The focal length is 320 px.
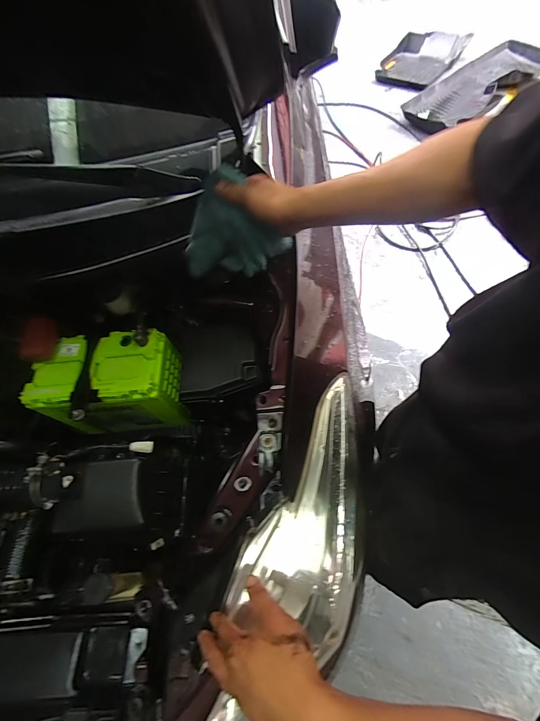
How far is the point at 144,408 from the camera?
23.07 inches

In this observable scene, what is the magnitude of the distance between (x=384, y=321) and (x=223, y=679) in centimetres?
141.5

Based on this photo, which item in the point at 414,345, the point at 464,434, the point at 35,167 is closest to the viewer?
the point at 464,434

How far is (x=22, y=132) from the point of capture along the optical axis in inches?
21.61

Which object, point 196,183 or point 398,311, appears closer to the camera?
point 196,183

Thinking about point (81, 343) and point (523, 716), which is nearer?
point (81, 343)

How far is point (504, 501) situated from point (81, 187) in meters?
0.699

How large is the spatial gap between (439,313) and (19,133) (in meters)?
1.551

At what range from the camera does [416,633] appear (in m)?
1.007

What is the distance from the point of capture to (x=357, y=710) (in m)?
0.254

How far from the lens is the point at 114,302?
0.588 meters

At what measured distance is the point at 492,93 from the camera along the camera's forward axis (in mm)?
1885

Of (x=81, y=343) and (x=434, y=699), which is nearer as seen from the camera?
(x=81, y=343)

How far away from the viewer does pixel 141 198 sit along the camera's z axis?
53.8 centimetres

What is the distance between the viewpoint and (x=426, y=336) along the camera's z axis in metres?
1.458

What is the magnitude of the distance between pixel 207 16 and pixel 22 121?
43.9 centimetres

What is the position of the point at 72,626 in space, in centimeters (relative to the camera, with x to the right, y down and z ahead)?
(-29.4, 39.5, 47.3)

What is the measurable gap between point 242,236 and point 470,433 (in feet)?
1.269

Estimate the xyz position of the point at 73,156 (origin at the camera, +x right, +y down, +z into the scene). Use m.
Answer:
(-0.350, -0.362, 0.566)

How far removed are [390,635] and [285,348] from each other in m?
1.079

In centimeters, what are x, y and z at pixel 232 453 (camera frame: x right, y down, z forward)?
(-7.6, 18.9, 65.0)

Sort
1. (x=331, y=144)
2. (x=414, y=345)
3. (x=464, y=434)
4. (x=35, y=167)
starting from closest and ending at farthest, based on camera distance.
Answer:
(x=464, y=434)
(x=35, y=167)
(x=414, y=345)
(x=331, y=144)

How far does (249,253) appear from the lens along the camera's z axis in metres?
0.496
